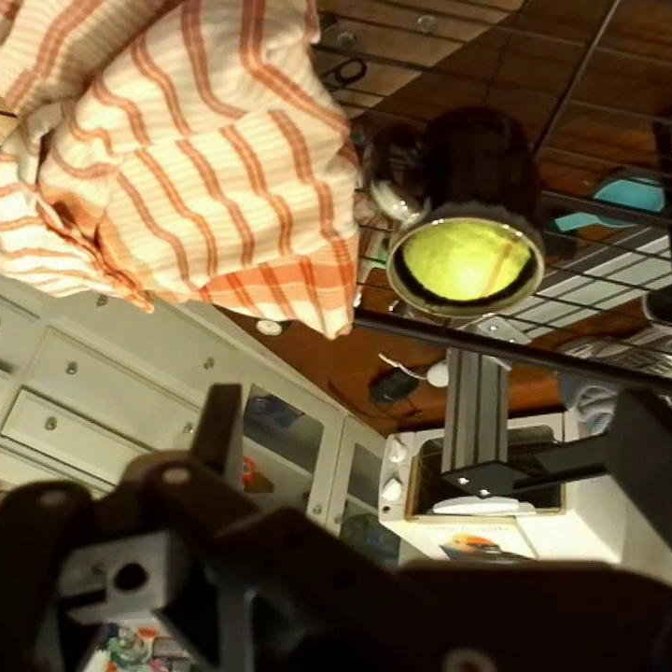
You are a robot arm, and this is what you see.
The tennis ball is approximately 58mm in width.
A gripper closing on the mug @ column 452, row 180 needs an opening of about 70mm.
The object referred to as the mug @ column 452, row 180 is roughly 101mm long.
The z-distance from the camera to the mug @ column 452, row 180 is 316mm.
